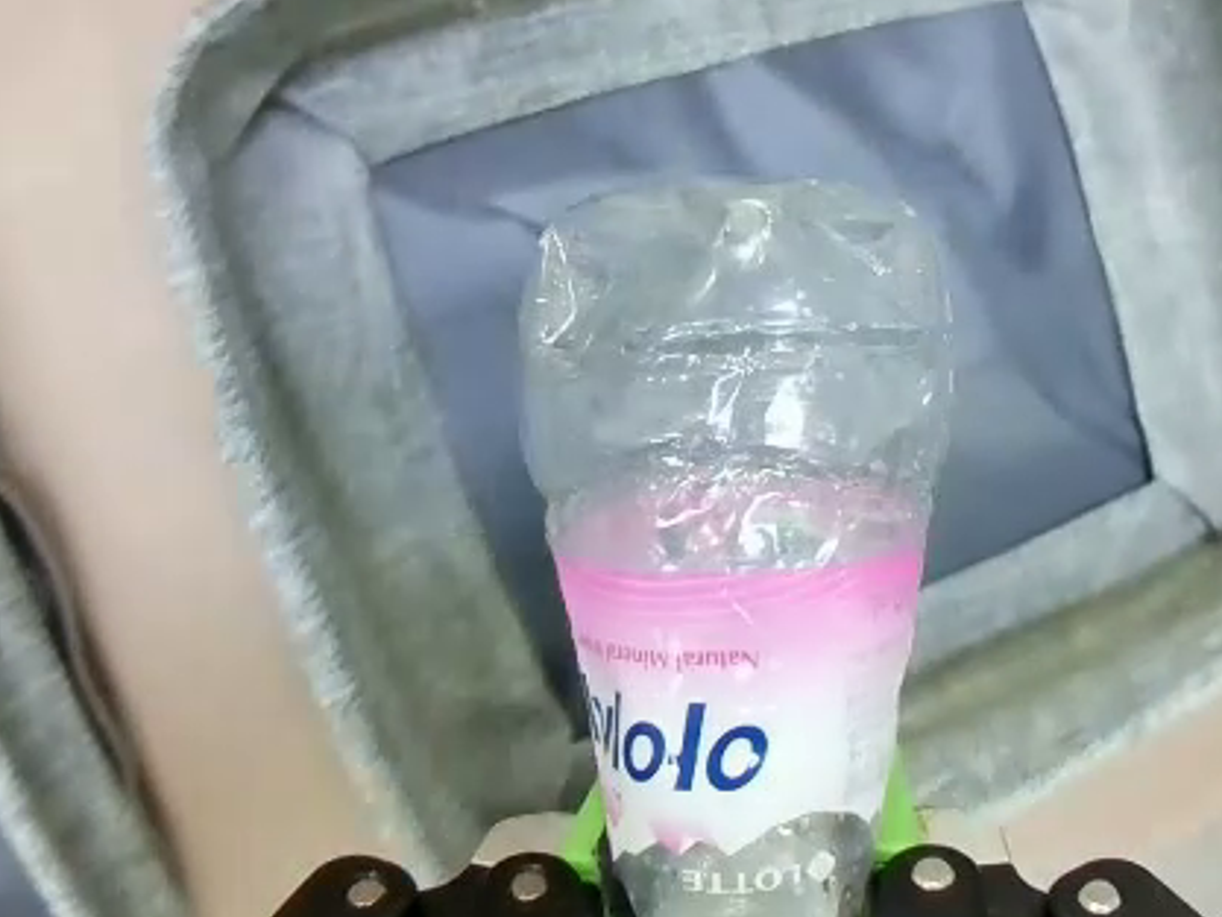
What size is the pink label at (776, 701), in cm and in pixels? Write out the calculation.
True span ~ 3.2 cm
Edges: (591, 708), (896, 697)
Span in the image = sqrt((896 - 591)**2 + (708 - 697)**2) = 305 px
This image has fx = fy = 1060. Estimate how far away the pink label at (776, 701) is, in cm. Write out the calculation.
Depth = focal length * true span / span in the image = 1060 * 3.2 / 305 = 11.1 cm
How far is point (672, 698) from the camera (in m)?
0.102
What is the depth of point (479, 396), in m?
0.266
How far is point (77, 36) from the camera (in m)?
0.232
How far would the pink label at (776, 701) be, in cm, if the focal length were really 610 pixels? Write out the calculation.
Depth = focal length * true span / span in the image = 610 * 3.2 / 305 = 6.4 cm
